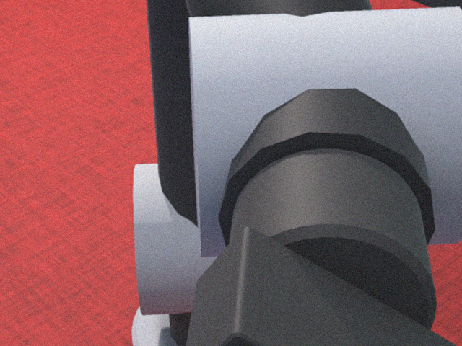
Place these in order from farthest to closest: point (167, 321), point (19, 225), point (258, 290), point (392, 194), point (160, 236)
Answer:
point (19, 225) > point (167, 321) > point (160, 236) > point (392, 194) > point (258, 290)

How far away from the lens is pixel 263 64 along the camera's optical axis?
337 millimetres

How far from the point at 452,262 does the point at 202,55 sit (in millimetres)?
501

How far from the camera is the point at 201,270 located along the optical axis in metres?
0.56

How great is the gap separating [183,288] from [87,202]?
0.30 m

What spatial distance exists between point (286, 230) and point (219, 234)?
0.274 feet

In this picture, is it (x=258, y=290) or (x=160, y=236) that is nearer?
(x=258, y=290)

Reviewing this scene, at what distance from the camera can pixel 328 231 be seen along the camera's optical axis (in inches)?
10.53

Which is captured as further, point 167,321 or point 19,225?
point 19,225

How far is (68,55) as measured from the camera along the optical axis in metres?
1.10

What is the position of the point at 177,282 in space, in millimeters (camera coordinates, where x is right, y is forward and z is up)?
(-36, 566, -73)

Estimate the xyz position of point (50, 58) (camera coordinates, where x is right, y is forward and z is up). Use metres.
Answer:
(-0.232, 1.090, 0.147)

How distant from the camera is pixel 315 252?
0.889 ft

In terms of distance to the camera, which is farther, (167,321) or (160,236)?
(167,321)

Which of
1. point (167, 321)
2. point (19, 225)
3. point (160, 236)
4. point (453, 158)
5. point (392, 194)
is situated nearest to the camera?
point (392, 194)

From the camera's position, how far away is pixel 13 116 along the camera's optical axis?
98.0 centimetres

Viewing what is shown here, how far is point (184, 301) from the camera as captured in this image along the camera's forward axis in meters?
0.58

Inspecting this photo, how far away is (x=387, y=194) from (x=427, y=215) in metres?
0.04

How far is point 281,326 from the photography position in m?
0.24

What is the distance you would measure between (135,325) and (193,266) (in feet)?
0.43

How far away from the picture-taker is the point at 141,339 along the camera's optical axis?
0.65 meters

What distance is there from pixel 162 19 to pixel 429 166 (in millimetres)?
209

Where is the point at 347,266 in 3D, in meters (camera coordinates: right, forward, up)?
(0.037, 0.273, -0.030)
